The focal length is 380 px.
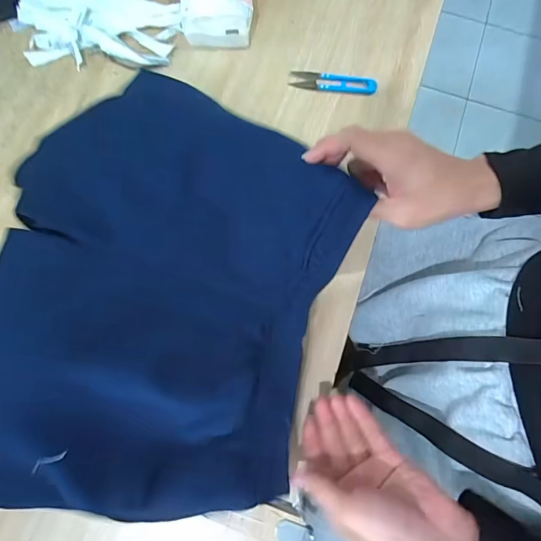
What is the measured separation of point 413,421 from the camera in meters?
0.412

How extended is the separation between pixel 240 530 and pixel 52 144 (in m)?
0.489

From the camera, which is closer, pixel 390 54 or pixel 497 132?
pixel 390 54

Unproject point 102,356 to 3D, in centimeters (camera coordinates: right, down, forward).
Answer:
(-15.7, 8.0, 35.7)

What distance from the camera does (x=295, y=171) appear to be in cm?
39.9

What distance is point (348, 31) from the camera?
54.7cm

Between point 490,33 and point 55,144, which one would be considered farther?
point 490,33

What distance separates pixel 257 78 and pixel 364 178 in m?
0.253

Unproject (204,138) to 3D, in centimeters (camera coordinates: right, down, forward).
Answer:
(-7.6, -15.1, 42.8)

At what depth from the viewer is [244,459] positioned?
367 millimetres

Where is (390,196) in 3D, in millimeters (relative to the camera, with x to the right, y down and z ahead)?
(116, -72, 365)

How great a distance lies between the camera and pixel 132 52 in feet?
1.752

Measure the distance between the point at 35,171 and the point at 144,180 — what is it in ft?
0.480

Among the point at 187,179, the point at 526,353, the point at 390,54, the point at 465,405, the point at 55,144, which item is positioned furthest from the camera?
the point at 390,54

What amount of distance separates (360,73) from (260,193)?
0.263m

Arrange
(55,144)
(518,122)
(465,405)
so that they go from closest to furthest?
(465,405)
(55,144)
(518,122)

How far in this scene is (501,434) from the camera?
1.127 ft

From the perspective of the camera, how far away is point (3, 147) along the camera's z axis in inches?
19.61

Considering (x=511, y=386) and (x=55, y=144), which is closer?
(x=511, y=386)

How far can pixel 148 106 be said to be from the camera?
0.453 meters

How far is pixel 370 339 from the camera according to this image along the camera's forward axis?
0.511 metres

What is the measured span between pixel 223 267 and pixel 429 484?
0.274 m

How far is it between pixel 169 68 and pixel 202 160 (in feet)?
0.701
